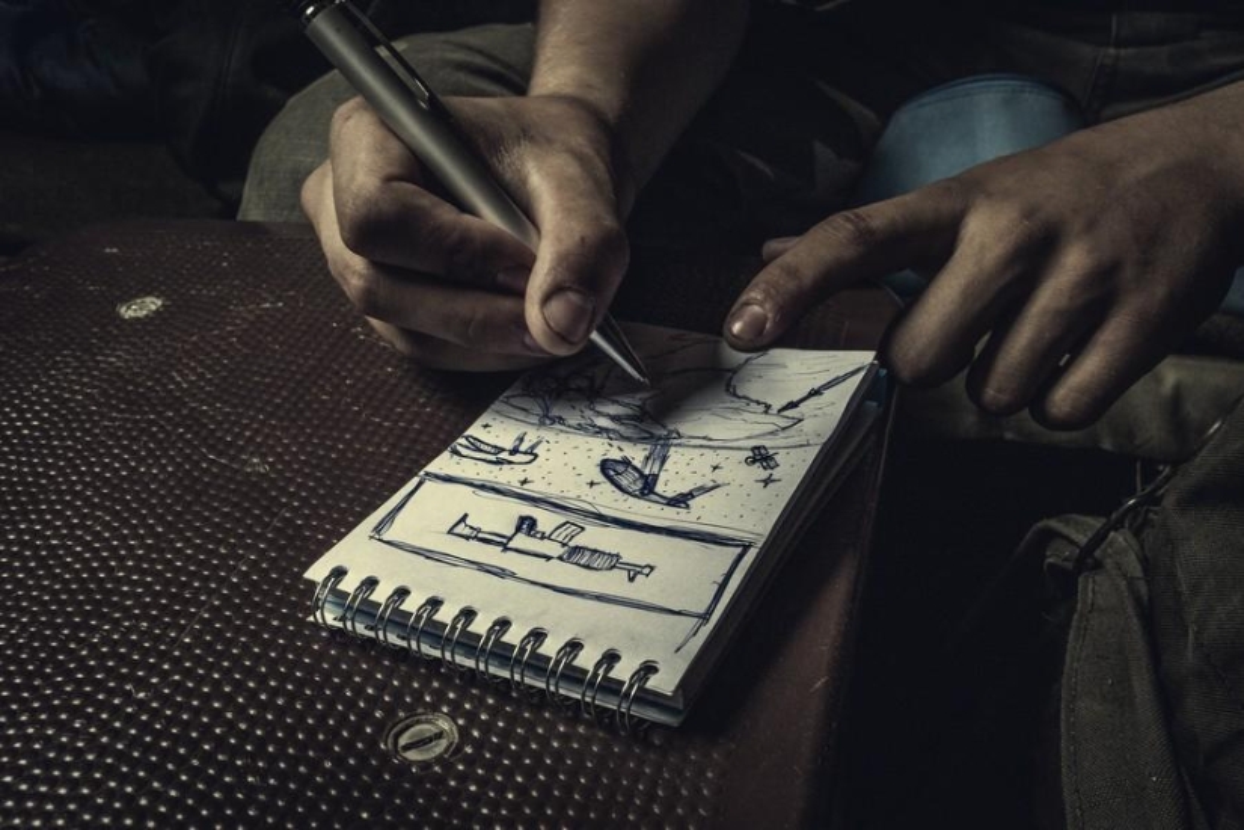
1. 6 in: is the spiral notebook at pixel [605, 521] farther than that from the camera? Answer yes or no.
yes
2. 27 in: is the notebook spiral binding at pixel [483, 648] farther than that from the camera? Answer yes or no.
no
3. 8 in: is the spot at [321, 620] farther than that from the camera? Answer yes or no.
yes
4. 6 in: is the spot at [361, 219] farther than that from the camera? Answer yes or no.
yes
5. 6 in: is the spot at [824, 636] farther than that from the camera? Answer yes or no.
yes
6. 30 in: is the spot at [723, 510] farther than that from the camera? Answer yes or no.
no
